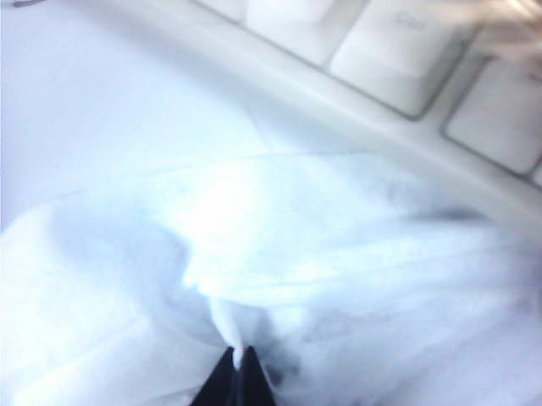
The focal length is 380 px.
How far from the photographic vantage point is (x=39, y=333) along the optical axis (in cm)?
11.0

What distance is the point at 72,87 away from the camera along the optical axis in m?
0.13

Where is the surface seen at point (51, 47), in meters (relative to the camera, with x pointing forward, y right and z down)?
(0.134, -0.078, -0.053)

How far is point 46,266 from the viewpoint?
0.368ft

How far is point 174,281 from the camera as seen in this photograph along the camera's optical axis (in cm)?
10.8

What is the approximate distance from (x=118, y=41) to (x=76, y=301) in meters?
0.08

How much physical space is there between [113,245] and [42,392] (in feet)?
0.15

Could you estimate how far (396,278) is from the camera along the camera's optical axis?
104 mm

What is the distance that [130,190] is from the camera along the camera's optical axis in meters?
0.11

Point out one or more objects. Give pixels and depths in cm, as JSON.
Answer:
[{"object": "thin white crumpled wet wipes", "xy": [279, 255], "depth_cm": 10.7}]

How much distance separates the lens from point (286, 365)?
0.341ft

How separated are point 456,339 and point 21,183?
135 millimetres

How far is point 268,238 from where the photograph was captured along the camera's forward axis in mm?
108

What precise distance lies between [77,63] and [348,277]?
113 mm

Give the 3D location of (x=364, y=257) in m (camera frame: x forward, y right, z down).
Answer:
(0.105, 0.024, 0.015)
